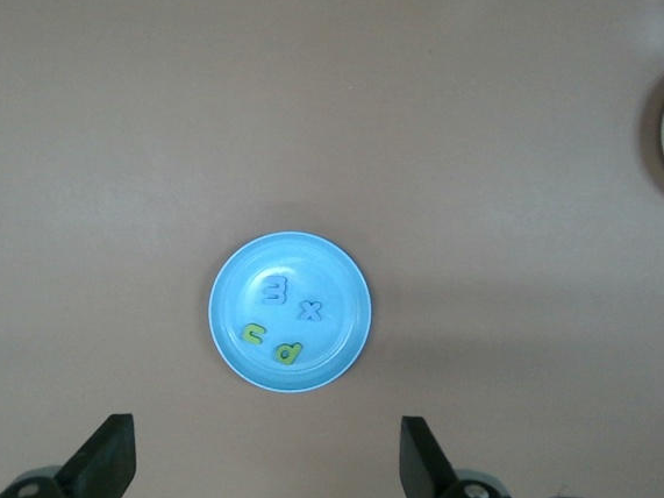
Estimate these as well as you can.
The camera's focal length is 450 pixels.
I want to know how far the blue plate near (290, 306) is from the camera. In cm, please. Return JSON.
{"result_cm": 57.6}
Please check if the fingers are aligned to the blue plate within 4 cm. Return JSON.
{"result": true}
